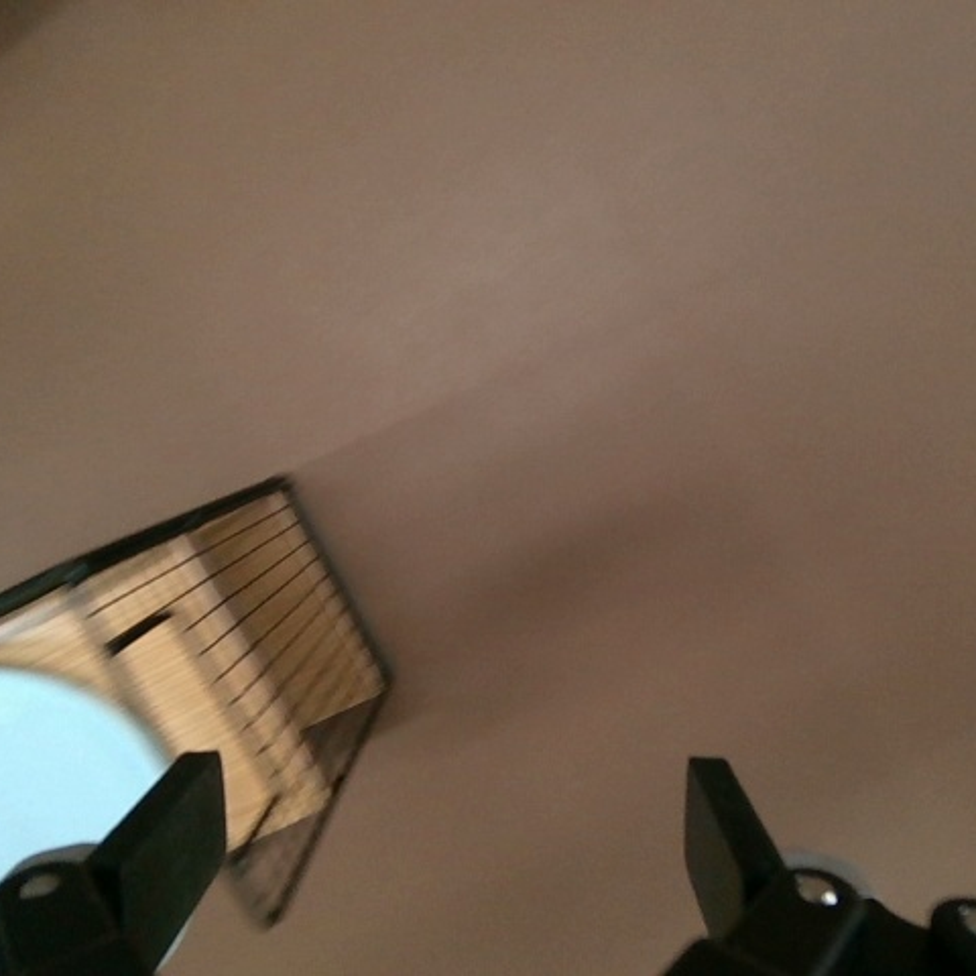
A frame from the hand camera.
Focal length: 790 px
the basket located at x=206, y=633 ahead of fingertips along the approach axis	21.8 centimeters
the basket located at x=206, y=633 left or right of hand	left
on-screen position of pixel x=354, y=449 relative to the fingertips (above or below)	above
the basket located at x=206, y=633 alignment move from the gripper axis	left: 13.8 centimeters; down: 3.5 centimeters
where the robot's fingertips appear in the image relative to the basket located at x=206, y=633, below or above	below
